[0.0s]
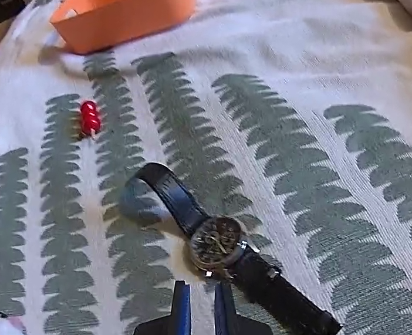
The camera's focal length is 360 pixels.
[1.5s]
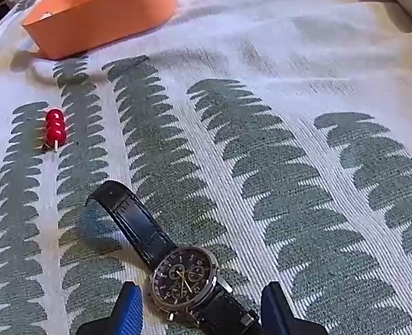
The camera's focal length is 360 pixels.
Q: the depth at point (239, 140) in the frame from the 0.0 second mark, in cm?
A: 27.0 cm
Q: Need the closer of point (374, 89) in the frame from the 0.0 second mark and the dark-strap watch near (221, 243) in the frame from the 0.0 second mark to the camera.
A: the dark-strap watch near (221, 243) in the frame from the 0.0 second mark
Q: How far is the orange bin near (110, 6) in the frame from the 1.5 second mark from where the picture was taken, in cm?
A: 36.9 cm
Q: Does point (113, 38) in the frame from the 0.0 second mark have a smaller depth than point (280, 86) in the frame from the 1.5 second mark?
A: no
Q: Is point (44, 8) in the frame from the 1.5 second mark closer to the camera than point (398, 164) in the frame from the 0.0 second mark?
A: no
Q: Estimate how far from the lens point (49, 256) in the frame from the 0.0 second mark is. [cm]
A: 26.5 cm
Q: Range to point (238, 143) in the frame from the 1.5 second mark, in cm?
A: 23.2 cm
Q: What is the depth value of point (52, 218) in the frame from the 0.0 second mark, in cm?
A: 28.9 cm
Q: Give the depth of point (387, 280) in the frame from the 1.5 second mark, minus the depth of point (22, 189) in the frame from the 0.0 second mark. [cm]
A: -16.6 cm
